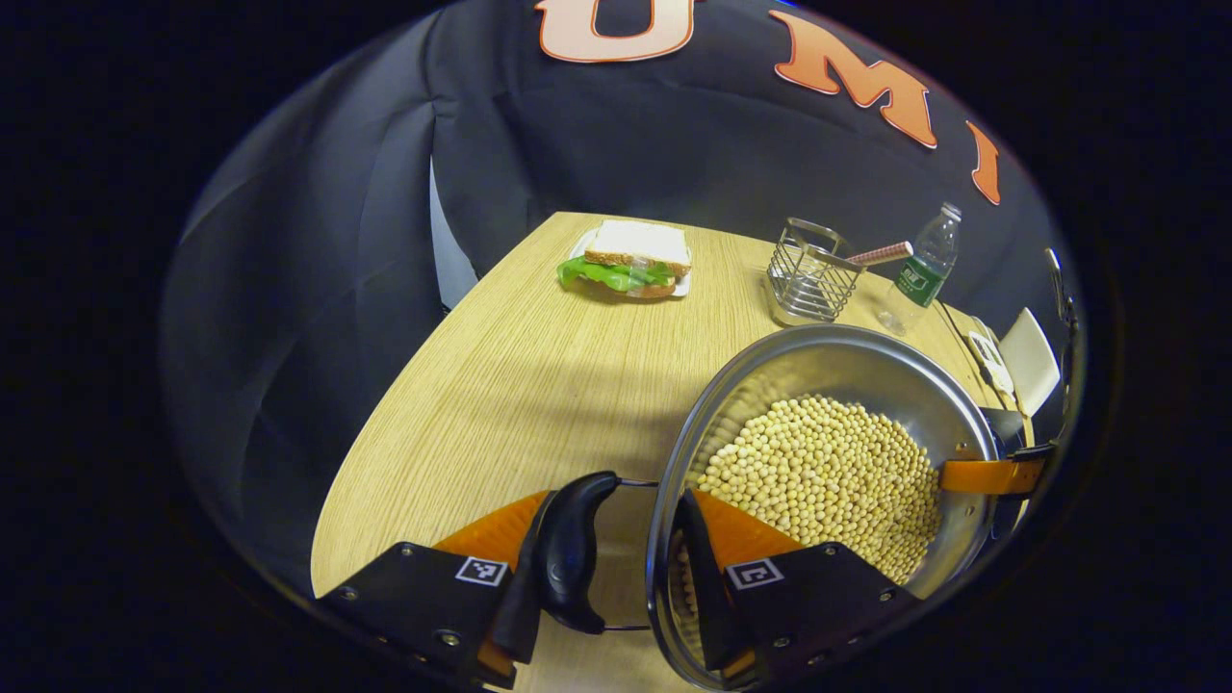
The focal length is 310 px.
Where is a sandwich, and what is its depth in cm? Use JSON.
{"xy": [635, 258], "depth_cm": 29.6}
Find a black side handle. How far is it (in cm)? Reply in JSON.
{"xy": [566, 527], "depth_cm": 9.6}
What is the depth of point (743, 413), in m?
0.195
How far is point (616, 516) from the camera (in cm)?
16.3
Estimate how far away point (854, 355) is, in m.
0.183
